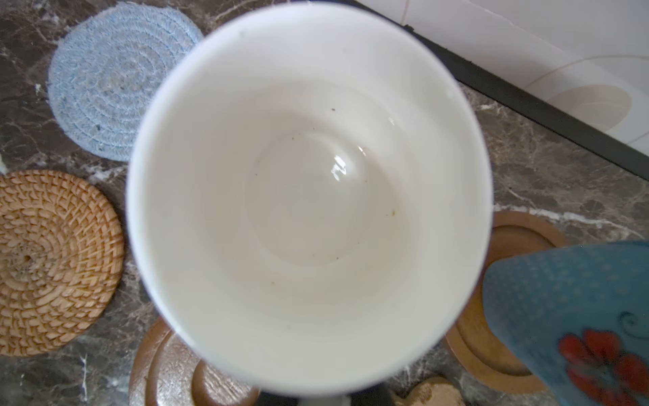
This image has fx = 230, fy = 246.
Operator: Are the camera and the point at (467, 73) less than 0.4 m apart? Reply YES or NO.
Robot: YES
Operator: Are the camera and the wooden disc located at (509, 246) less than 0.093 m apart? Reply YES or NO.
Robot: NO
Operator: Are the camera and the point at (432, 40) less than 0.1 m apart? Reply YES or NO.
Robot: NO
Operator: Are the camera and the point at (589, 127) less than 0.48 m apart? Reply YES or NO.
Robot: YES
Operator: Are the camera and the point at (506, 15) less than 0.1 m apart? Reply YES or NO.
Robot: NO
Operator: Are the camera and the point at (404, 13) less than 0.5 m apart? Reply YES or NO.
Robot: YES
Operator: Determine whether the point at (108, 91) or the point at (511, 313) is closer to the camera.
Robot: the point at (511, 313)
